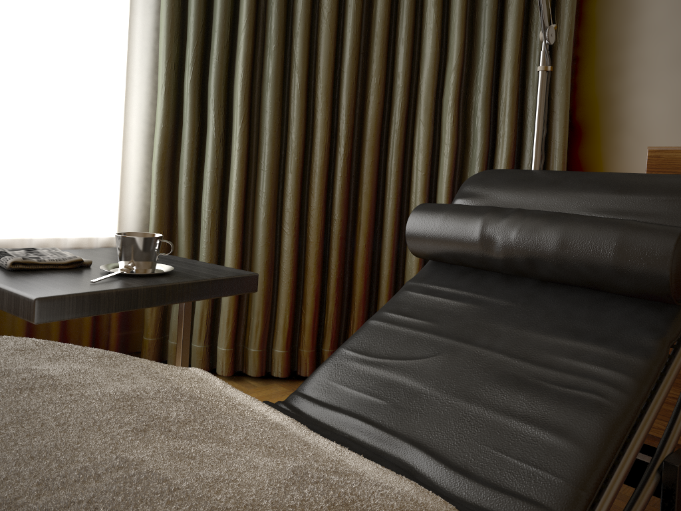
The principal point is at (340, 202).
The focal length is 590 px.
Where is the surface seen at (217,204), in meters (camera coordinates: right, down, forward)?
(-0.45, 0.01, 2.13)

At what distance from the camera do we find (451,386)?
101 cm

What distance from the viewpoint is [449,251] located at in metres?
1.25

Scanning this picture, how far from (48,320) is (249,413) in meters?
0.44

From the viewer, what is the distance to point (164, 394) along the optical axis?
681 mm

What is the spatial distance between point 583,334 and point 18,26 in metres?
1.90

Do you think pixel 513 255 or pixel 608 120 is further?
pixel 608 120

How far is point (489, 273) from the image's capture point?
1262 mm

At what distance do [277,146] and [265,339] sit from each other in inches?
27.6

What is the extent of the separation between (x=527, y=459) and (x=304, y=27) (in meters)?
1.66

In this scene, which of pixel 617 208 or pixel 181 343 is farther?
pixel 181 343

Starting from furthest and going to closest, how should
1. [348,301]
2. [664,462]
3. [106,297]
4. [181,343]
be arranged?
1. [348,301]
2. [181,343]
3. [106,297]
4. [664,462]

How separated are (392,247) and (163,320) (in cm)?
90

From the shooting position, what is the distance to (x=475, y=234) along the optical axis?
1194mm

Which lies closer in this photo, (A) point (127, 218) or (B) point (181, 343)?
(B) point (181, 343)

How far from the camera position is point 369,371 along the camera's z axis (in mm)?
1108

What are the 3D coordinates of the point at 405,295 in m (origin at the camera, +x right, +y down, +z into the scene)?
(0.14, 0.20, 1.29)

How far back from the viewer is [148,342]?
7.13 ft

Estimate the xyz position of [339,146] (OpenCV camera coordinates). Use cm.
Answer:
(0, -21, 215)

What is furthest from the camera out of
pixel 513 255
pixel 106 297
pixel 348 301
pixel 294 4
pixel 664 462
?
pixel 348 301

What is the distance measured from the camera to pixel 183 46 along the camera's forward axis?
7.18 ft

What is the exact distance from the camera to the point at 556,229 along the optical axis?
3.54 ft

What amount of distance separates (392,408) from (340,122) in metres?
1.31
